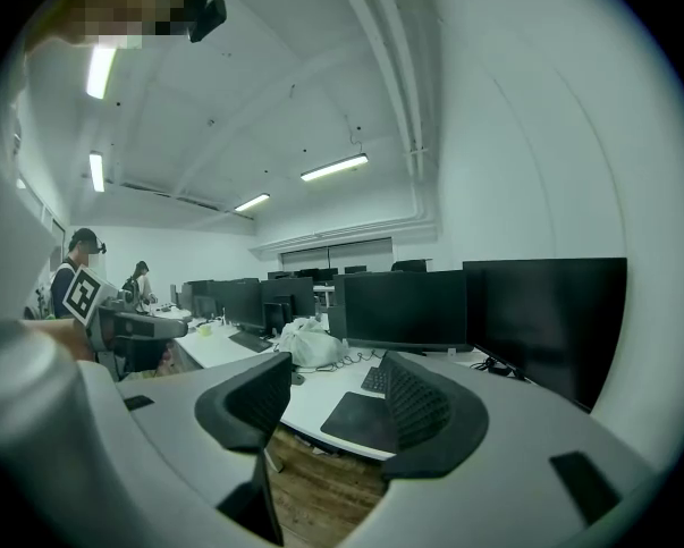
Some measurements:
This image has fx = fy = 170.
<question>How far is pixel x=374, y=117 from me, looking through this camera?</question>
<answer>1.95 meters</answer>
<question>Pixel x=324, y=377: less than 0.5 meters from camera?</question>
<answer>no</answer>
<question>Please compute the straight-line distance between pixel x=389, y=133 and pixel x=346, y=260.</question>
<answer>2.92 meters</answer>
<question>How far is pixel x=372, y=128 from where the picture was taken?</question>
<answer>2.19 meters</answer>
